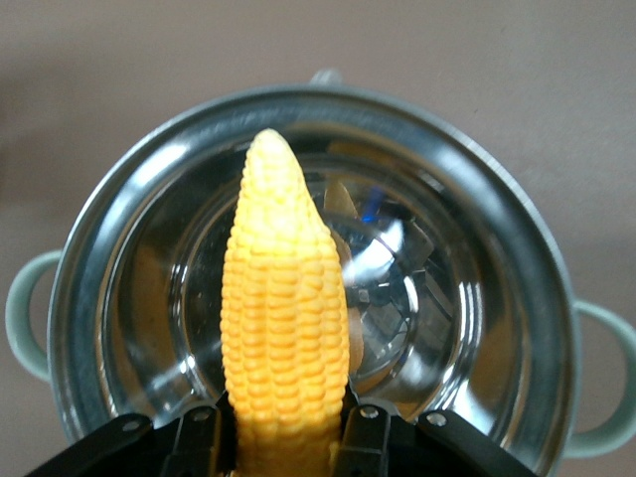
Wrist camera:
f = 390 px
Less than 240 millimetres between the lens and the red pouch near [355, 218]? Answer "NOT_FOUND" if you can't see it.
NOT_FOUND
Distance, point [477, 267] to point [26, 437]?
407 millimetres
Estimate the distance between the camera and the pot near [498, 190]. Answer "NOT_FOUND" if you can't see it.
161 millimetres
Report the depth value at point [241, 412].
118 millimetres
